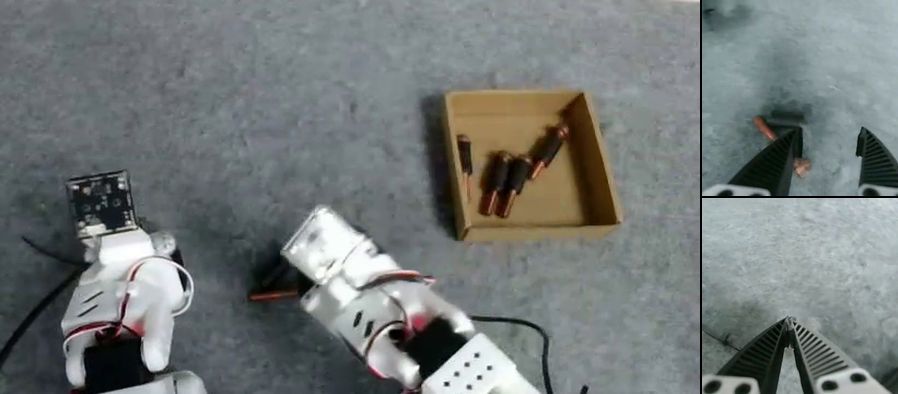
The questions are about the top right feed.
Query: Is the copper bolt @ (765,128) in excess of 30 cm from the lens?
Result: no
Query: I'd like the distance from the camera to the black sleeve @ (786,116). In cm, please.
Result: approximately 18.7 cm
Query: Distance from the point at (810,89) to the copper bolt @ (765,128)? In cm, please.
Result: approximately 6.9 cm
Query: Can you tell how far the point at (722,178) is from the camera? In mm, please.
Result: approximately 169 mm
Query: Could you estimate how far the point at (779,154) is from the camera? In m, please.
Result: approximately 0.101 m
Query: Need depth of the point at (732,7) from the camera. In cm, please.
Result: approximately 26.2 cm
